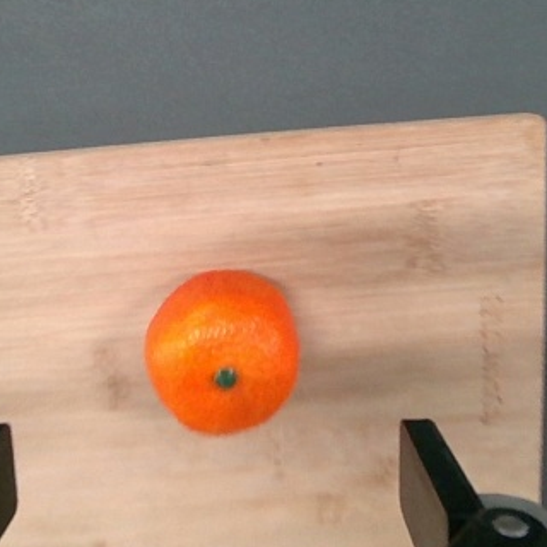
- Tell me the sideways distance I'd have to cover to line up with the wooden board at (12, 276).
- left 0.104m
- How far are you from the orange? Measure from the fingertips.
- about 0.103m
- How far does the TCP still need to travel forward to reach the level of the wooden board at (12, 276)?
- about 0.155m
